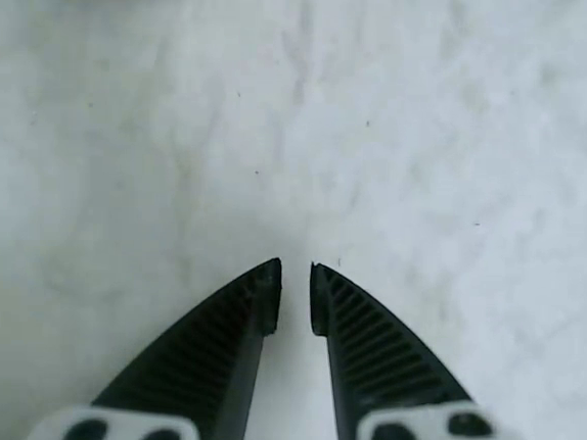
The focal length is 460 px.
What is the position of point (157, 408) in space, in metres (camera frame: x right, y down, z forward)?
(-0.025, 0.035, 0.086)

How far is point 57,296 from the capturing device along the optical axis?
0.483 feet

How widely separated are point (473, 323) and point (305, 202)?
6.6 centimetres

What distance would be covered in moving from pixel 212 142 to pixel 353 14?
0.06 m

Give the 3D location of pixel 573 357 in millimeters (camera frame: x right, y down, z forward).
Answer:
(88, 43, 141)

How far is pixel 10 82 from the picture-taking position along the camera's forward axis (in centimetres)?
15.0

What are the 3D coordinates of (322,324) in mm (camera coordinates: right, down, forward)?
(8, 27, 120)

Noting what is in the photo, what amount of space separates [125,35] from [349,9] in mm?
73

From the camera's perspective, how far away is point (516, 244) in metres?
0.14

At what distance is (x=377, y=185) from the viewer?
148 mm

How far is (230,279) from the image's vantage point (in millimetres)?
148

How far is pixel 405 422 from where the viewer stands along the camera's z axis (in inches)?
3.05

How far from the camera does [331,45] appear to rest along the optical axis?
0.497 ft

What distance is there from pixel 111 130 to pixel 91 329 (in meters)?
0.06

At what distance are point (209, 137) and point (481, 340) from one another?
108mm

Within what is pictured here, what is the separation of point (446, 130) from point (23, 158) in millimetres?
134

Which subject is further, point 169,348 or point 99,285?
point 99,285

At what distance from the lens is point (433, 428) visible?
0.08 m

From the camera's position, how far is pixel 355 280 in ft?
0.48

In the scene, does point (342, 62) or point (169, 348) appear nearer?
point (169, 348)
